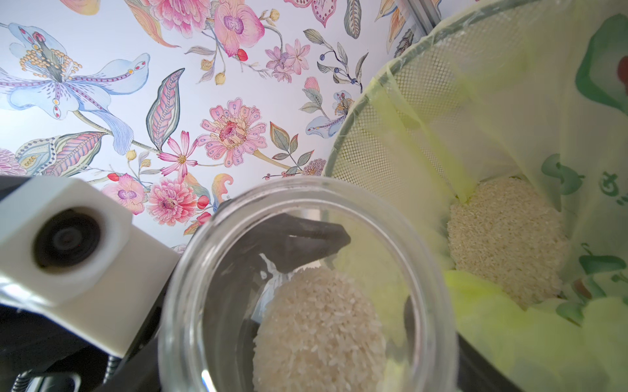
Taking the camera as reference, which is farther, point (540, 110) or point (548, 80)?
point (540, 110)

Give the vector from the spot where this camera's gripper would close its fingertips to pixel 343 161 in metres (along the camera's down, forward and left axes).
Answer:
(-0.077, 0.138, -0.038)

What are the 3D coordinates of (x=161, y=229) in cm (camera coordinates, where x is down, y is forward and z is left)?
(9.9, 55.4, 36.6)

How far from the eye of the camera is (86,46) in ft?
1.159

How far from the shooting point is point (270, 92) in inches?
19.38

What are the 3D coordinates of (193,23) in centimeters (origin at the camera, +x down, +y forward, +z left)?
(-27.4, 38.9, 20.2)

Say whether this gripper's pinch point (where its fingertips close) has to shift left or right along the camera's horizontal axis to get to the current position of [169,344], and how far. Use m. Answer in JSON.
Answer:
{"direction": "left", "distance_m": 0.042}

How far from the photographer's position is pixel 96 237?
0.269 ft

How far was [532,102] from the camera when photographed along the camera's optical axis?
0.594ft

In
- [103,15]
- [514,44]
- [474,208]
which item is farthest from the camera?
[103,15]

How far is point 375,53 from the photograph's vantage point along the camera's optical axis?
0.535 meters

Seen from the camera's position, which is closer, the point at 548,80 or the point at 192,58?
the point at 548,80

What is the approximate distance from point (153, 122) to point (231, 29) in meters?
0.229

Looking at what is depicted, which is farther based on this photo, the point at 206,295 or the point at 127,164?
the point at 127,164

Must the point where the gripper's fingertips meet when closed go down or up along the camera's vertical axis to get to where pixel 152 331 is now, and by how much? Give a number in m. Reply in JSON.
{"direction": "down", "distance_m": 0.022}

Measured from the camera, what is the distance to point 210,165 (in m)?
0.522

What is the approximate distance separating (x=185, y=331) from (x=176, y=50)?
1.556ft

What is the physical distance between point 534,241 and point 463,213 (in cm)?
7.7

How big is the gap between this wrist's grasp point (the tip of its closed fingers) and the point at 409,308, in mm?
43

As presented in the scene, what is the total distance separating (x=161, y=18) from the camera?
37.1 centimetres

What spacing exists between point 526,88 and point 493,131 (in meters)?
0.055

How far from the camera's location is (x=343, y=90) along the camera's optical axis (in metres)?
0.552

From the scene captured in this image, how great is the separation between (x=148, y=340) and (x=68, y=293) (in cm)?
6.1

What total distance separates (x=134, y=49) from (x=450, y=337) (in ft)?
1.743

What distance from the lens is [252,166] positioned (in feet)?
1.842

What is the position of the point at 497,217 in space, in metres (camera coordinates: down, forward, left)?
(0.037, 0.294, -0.257)

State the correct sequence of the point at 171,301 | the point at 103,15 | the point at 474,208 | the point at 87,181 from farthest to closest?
the point at 87,181, the point at 103,15, the point at 474,208, the point at 171,301
